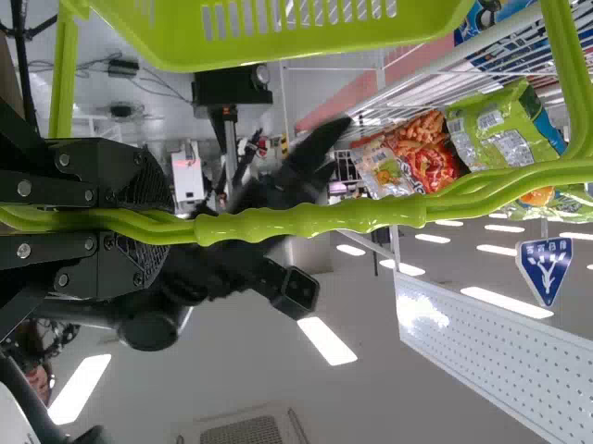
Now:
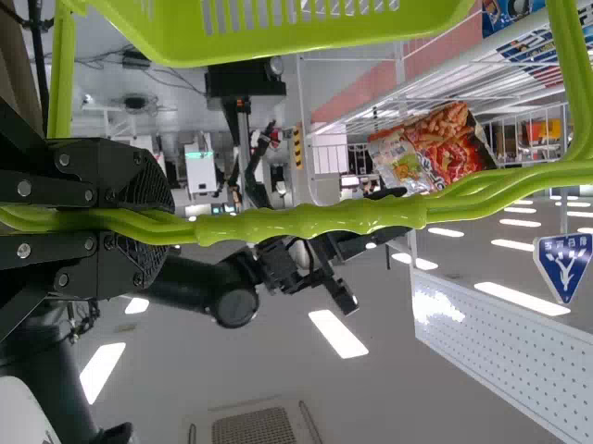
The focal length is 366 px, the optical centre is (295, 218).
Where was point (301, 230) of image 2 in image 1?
moved
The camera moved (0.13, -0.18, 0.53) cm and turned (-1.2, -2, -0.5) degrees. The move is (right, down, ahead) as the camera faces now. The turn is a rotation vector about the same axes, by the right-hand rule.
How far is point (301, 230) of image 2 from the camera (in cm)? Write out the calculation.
Same point in image 1: it moved, so can't triangulate
Depth by eye ≈ 14.4 cm
